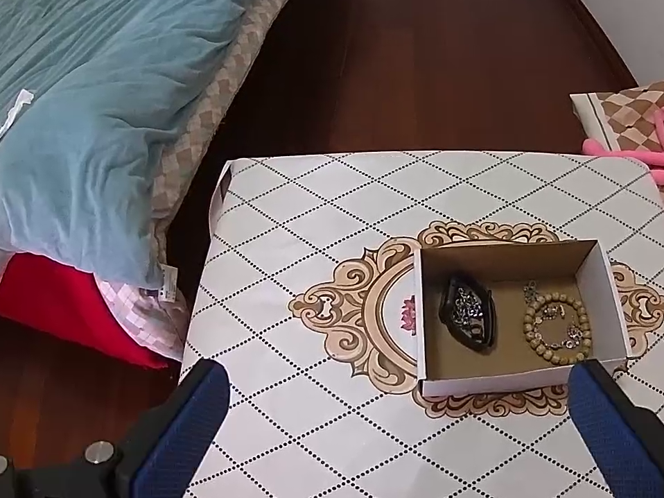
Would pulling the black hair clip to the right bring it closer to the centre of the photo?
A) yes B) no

B

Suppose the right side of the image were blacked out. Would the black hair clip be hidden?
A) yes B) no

A

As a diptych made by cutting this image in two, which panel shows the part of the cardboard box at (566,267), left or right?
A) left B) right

B

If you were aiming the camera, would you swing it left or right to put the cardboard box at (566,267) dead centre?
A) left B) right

B

